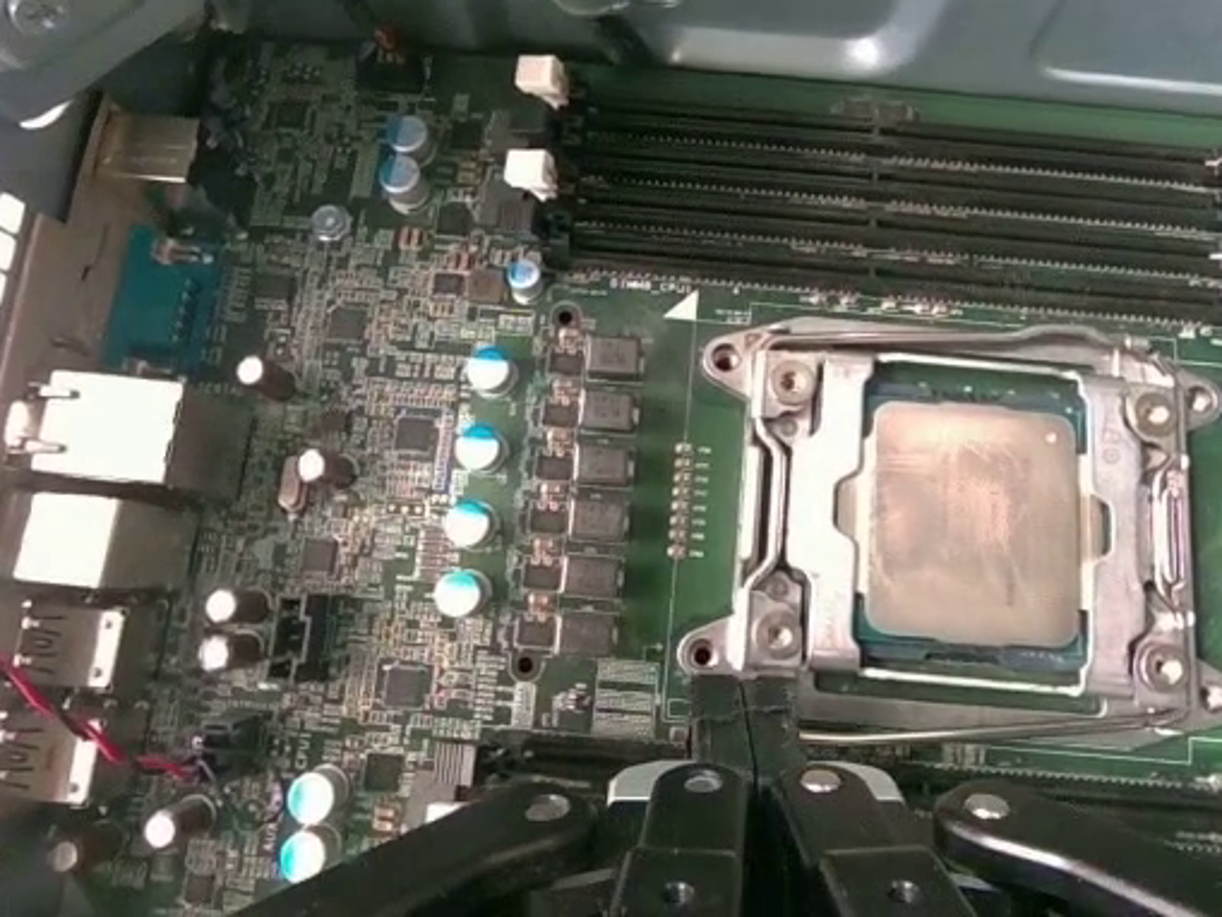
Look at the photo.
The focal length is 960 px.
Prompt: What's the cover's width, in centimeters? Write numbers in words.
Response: Four centimetres

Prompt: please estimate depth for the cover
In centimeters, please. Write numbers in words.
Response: Seventeen centimetres

